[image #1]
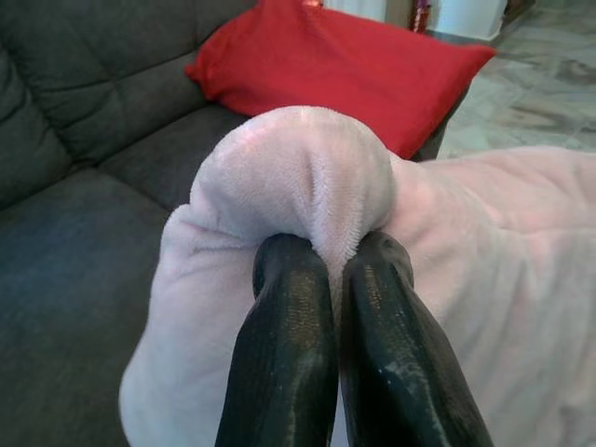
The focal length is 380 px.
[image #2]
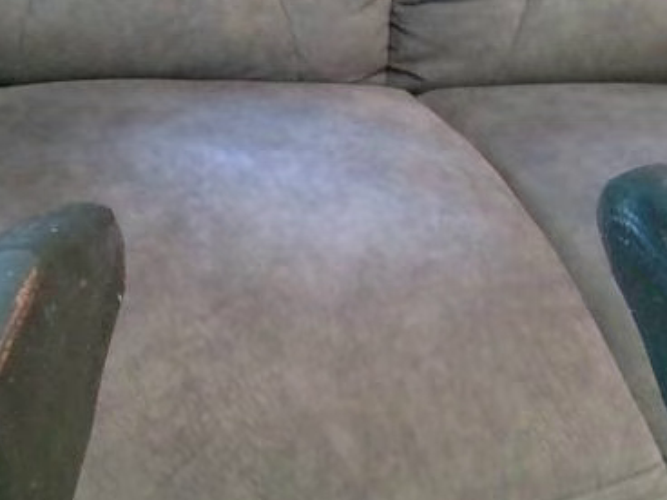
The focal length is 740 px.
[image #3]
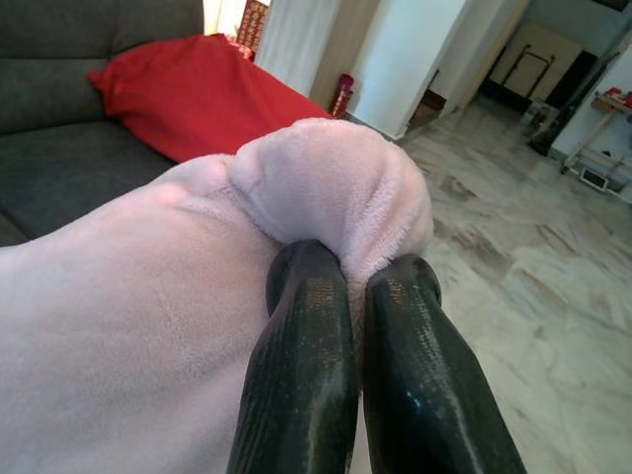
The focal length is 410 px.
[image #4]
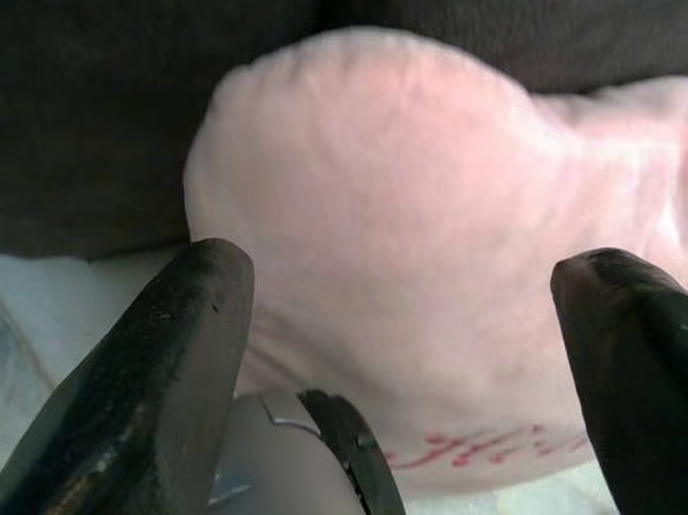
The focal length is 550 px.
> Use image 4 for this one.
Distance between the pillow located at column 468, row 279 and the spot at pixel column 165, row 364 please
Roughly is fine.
14 cm
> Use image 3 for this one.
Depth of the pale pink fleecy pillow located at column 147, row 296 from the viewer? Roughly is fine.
9 cm
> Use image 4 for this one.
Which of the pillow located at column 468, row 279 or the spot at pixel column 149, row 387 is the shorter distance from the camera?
the spot at pixel column 149, row 387
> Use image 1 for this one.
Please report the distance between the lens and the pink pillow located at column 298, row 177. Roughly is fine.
9 cm
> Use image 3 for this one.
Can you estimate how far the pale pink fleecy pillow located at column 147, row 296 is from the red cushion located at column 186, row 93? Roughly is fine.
84 cm
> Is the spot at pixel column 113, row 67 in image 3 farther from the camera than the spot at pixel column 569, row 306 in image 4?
yes
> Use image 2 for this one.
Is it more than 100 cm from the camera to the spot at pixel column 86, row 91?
no
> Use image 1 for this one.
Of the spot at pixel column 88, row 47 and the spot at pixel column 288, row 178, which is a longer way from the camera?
the spot at pixel column 88, row 47
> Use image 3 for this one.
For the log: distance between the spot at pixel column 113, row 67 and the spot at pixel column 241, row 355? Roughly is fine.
94 cm
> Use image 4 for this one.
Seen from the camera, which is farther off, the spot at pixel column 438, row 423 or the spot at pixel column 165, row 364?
the spot at pixel column 438, row 423
